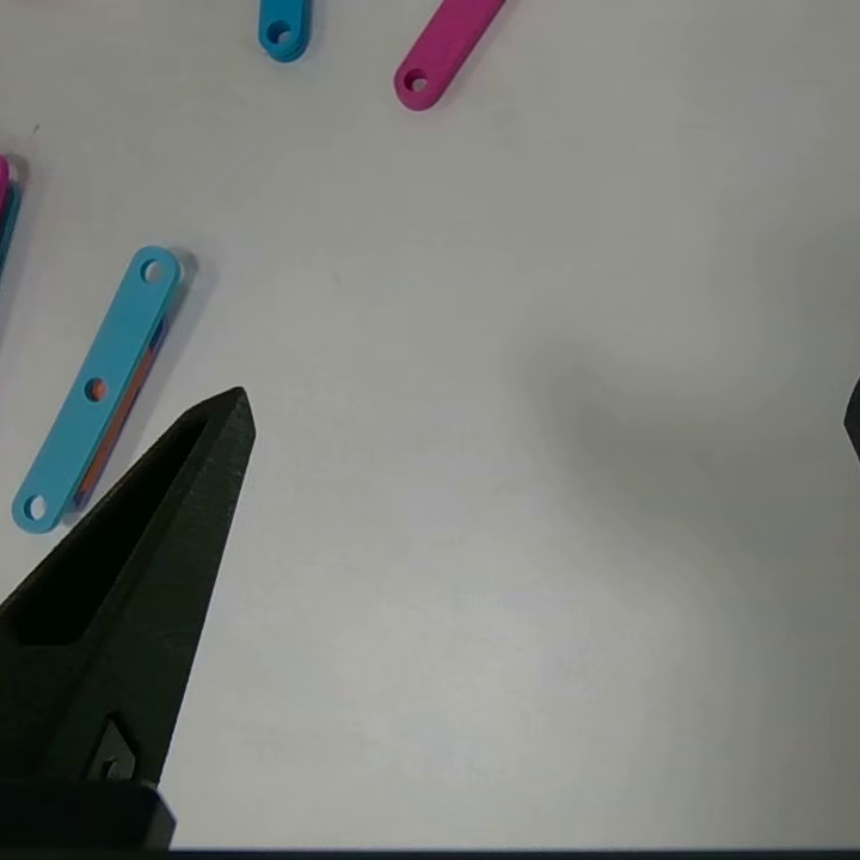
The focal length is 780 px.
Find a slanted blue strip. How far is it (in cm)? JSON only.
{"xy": [142, 300], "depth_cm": 29.3}
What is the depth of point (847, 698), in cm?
24.8
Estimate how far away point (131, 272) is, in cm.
29.4
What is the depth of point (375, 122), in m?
0.30
